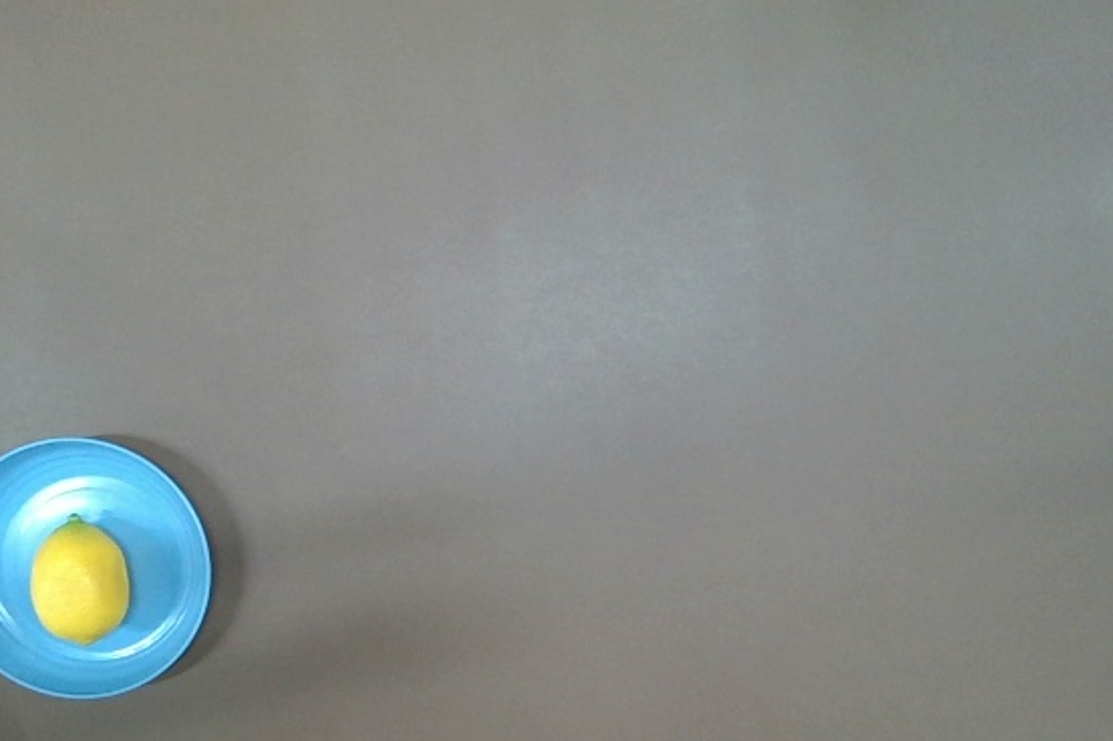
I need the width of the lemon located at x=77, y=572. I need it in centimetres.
7.8 centimetres
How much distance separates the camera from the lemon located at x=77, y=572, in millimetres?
545 millimetres
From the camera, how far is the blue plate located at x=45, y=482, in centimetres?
59.0 centimetres
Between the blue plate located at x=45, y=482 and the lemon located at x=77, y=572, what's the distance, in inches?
3.6 inches
